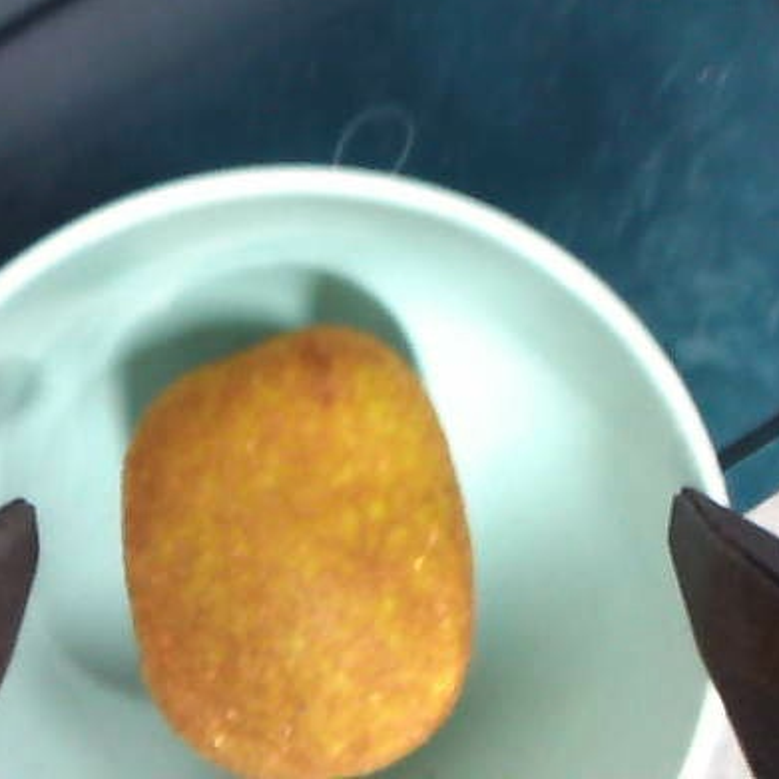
Projected onto the approach axis, the distance from the fingertips to the yellow-brown fruit @ 299,550 comes to 0.6cm.
Relative to where the gripper currently aims, the yellow-brown fruit @ 299,550 lies 0.9cm left and 0.9cm down.
